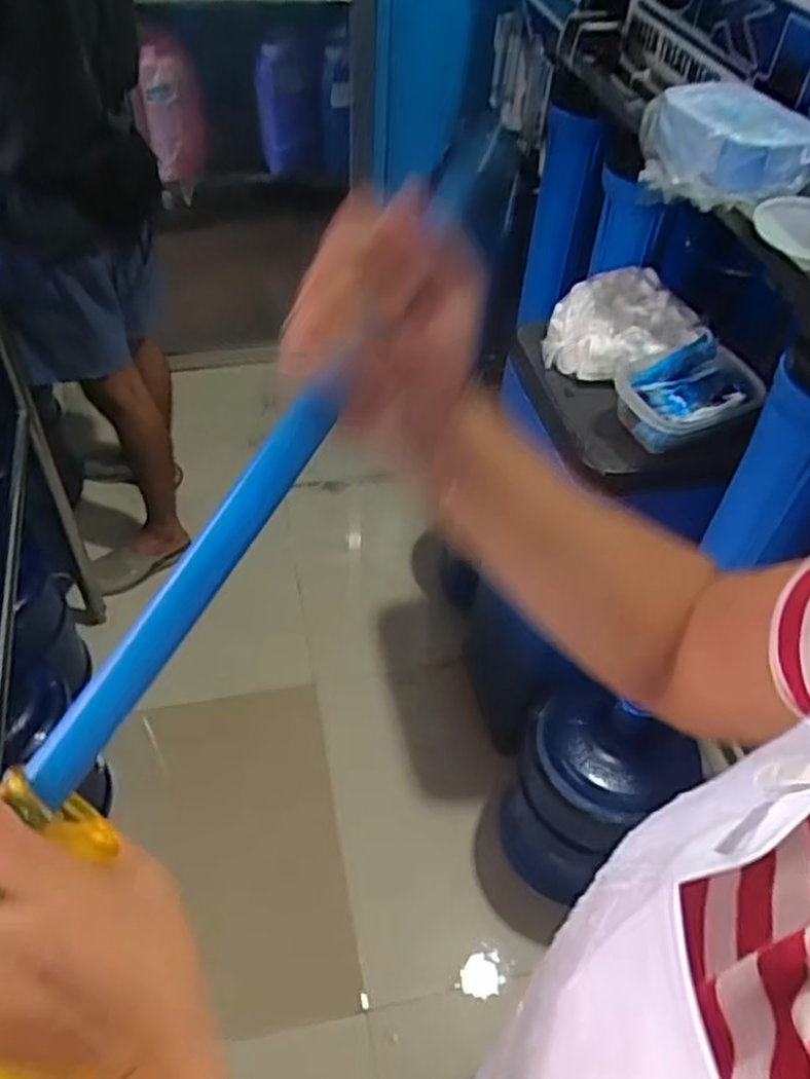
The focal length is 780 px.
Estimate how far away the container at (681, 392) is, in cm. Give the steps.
Edge pixels: (621, 424), (745, 363)
True size ≈ 17.1 cm
Size in the image = sqrt((745 - 621)^2 + (424 - 363)^2) = 138 px
Depth = focal length * true size / size in the image = 780 * 17.1 / 138 = 96.7 cm
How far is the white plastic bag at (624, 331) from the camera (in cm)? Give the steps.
Edge pixels: (544, 366), (678, 299)
True size ≈ 20.6 cm
Size in the image = sqrt((678 - 544)^2 + (366 - 299)^2) = 150 px
Depth = focal length * true size / size in the image = 780 * 20.6 / 150 = 107.1 cm
